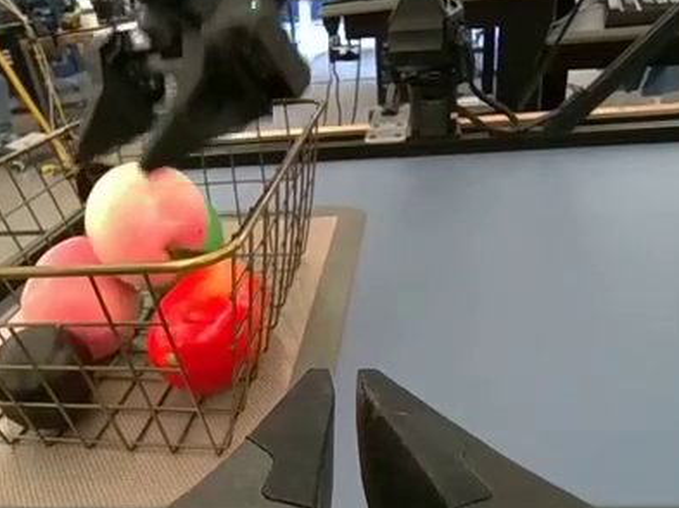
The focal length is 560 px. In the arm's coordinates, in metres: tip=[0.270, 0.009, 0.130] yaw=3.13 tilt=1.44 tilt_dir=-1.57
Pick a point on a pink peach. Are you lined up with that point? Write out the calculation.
Pink peach: pixel (145, 216)
Going straight down, the gripper lands: below the image
Error right in the image ≈ -0.105 m
Error up in the image ≈ 0.243 m
Image right, in the arm's axes = (cos(yaw), sin(yaw)) = (cos(3.13), sin(3.13)) = (-1.000, 0.012)
Image up, in the arm's axes = (-sin(yaw), cos(yaw)) = (-0.012, -1.000)
Move = error right × image right + error up × image up = -0.105 × (-1.000, 0.012) + 0.243 × (-0.012, -1.000) = (0.102, -0.244) m
Target = tip + move = (0.270, 0.009) + (0.102, -0.244) = (0.372, -0.235) m
Length of the move = √(0.102² + (-0.244)²) = 0.264 m
Lined up (within 0.02 m)? 0.264 ≥ 0.02, so no
